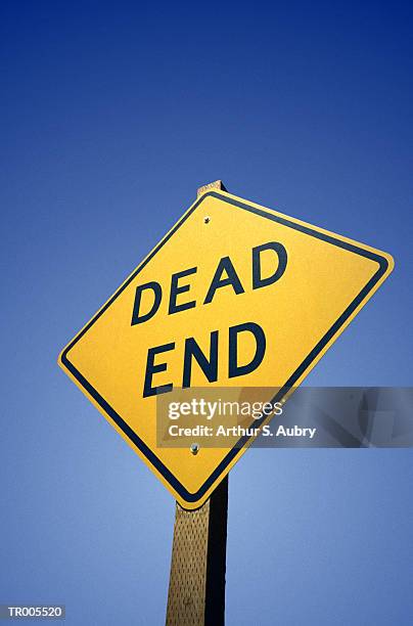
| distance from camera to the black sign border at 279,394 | 138 cm |
